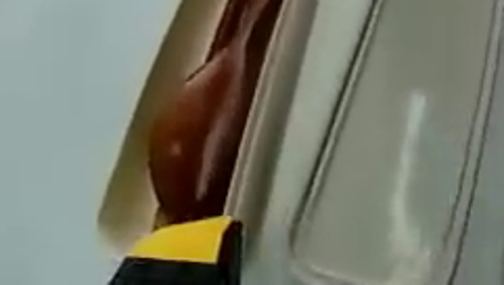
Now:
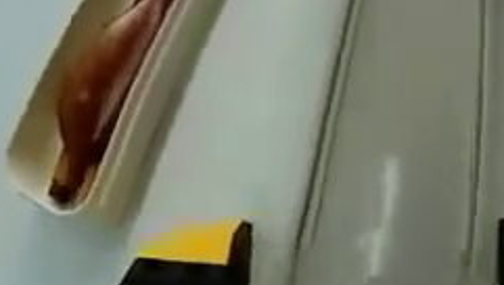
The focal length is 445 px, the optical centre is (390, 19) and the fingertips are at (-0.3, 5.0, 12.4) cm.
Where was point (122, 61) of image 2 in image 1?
[212, 114]
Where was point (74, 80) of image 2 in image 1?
[161, 135]
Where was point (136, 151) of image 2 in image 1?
[249, 208]
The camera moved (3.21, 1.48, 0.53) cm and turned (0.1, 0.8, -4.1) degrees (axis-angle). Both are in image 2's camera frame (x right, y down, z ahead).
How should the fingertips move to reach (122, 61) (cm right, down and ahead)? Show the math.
Match in image 1: (212, 114)
Lens distortion: too large to triangulate
Depth by eye ≈ 14.7 cm
Right of the camera ≈ -10.2 cm
Down from the camera ≈ 1.6 cm
Offset = (right, down, depth) - fingertips = (-10.2, 1.6, 14.7) - (-0.3, 5.0, 12.4) = (-9.9, -3.4, 2.3) cm
If I closed now, would that point be between the fingertips? no
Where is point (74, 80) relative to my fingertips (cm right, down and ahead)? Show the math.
Match in image 1: (161, 135)
Lens distortion: too large to triangulate
Depth by eye ≈ 13.7 cm
Right of the camera ≈ -12.1 cm
Down from the camera ≈ 2.3 cm
Offset = (right, down, depth) - fingertips = (-12.1, 2.3, 13.7) - (-0.3, 5.0, 12.4) = (-11.8, -2.7, 1.3) cm
If I closed now, would that point be between the fingertips? no
